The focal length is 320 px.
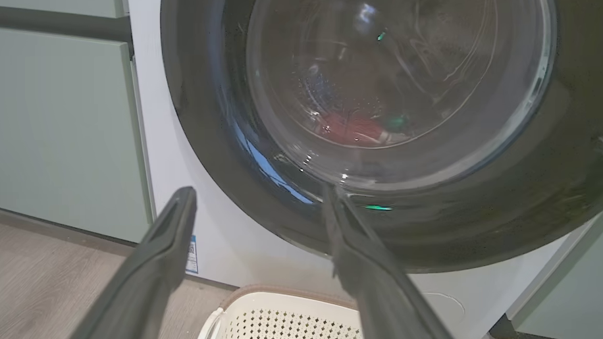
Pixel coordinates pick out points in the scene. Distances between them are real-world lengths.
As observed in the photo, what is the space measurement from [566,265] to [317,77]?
17.63 inches

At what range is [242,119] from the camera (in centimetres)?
41.3

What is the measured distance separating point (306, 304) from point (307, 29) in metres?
0.40

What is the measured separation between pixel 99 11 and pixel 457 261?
0.54 m

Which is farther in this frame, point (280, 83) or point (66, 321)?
point (66, 321)

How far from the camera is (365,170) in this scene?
449mm

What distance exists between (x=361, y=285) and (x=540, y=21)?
361 mm

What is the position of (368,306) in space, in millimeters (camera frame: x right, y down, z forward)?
(15, 30, 75)

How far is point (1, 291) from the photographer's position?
0.60 metres

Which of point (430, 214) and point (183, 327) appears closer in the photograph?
point (430, 214)

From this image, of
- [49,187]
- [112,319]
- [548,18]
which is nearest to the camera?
[112,319]

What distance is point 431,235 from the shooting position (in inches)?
16.97

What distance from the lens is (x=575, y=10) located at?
0.962 ft

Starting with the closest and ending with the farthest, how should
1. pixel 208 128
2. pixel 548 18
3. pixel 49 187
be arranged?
pixel 548 18
pixel 208 128
pixel 49 187

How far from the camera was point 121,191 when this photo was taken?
1.785 feet

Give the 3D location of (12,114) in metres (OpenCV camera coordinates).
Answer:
(-0.485, -0.092, 0.484)

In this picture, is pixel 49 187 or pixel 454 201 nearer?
pixel 454 201

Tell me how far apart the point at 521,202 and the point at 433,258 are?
0.12 meters

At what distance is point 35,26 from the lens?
1.286 ft

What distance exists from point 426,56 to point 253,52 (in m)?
0.20

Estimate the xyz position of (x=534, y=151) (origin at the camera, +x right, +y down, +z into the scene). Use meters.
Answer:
(0.247, -0.019, 0.364)

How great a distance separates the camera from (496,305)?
0.55m

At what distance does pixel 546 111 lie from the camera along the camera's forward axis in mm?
345
